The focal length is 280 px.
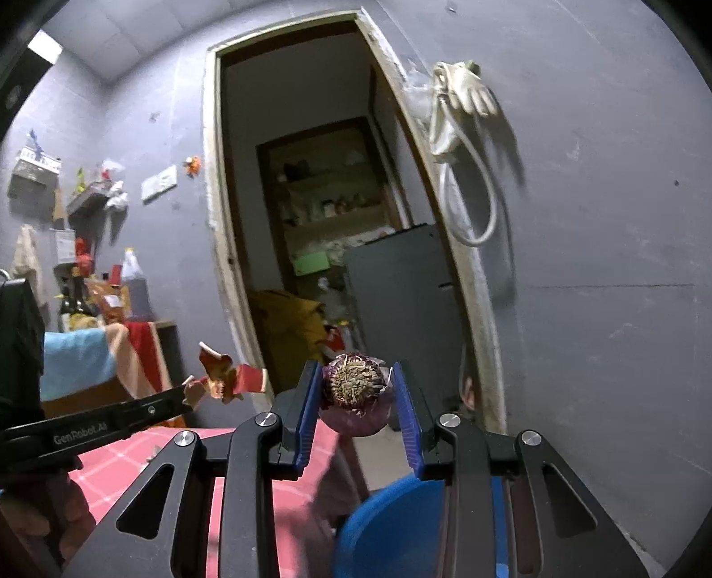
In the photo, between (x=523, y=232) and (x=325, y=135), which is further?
(x=325, y=135)

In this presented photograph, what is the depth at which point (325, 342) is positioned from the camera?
1676 millimetres

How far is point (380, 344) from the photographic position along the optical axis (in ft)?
3.638

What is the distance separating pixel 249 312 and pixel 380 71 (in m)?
1.038

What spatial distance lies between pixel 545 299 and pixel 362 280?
70.4 cm

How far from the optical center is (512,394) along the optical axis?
74.4cm

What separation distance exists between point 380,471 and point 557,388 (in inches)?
27.32

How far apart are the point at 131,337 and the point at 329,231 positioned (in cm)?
165.6

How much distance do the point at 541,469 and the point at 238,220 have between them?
98.6cm

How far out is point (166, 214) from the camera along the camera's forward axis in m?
0.756

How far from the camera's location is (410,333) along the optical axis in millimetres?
1117

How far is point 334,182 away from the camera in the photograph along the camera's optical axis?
204.9cm

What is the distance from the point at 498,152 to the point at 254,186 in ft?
6.133

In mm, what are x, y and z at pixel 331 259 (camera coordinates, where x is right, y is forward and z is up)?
(-172, 1913, 203)

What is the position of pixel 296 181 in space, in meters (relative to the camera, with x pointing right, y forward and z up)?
(-0.473, 2.047, 0.864)

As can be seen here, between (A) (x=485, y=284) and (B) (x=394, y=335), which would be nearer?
(A) (x=485, y=284)

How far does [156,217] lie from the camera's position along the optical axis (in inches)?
29.71

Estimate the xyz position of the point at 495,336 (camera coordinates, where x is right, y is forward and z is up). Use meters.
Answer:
(0.421, 0.745, -0.140)

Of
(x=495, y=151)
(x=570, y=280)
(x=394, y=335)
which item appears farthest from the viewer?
(x=394, y=335)

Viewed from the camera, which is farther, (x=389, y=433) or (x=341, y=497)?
(x=389, y=433)

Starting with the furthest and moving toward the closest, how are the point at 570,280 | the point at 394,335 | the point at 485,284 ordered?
the point at 394,335
the point at 485,284
the point at 570,280

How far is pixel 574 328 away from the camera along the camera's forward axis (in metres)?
0.477

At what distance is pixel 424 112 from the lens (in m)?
0.677
